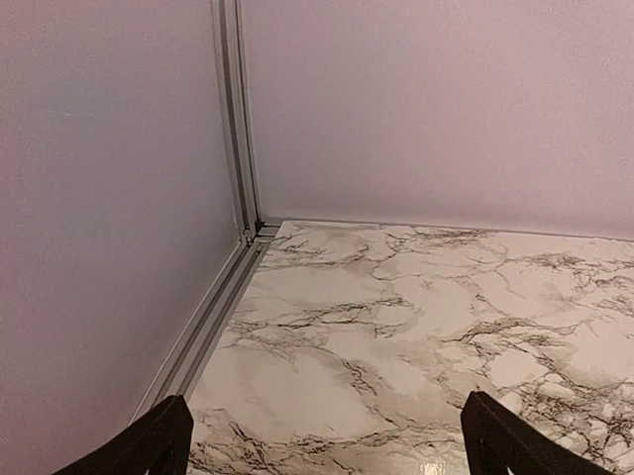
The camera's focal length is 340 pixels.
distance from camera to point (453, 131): 415 mm
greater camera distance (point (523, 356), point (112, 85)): point (523, 356)
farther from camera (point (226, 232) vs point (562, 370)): point (226, 232)
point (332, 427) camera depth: 215 mm
